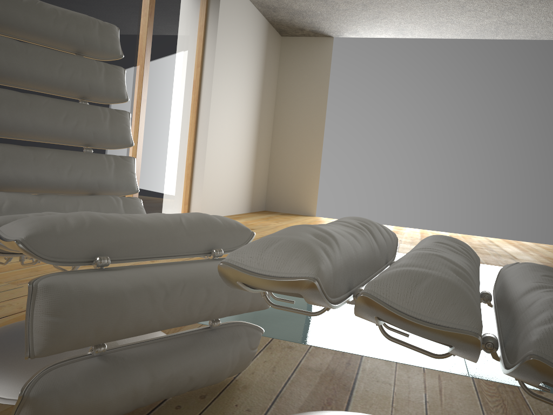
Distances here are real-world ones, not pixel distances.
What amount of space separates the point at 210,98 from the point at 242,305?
3.90 metres

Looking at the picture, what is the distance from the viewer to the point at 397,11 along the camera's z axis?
5.30m

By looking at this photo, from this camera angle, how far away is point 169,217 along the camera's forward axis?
3.45 ft

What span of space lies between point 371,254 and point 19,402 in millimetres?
607

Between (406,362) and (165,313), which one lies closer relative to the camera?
(165,313)

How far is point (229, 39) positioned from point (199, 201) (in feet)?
5.65

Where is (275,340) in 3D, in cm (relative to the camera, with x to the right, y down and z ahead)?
(0, 45, 147)

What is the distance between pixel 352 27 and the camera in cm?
600

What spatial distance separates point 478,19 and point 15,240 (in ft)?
18.4

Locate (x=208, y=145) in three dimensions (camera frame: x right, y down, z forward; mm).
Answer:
(-679, -477, 4760)

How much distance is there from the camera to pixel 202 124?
4747 mm

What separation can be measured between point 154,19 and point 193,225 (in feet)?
10.8

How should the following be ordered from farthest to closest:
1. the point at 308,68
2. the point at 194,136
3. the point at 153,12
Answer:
the point at 308,68
the point at 194,136
the point at 153,12

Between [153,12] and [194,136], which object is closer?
[153,12]

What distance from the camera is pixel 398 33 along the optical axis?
6.08 meters

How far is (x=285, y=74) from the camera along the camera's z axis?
668 centimetres

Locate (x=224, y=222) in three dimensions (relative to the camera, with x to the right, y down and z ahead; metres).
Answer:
(-0.13, 0.07, 1.15)

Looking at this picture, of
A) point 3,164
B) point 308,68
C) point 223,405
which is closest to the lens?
point 223,405

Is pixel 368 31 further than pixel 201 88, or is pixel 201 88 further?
pixel 368 31

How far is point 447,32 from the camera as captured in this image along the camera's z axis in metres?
5.83

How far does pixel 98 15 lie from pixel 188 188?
1935 mm

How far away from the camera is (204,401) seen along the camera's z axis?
3.41ft

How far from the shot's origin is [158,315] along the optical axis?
0.88 metres
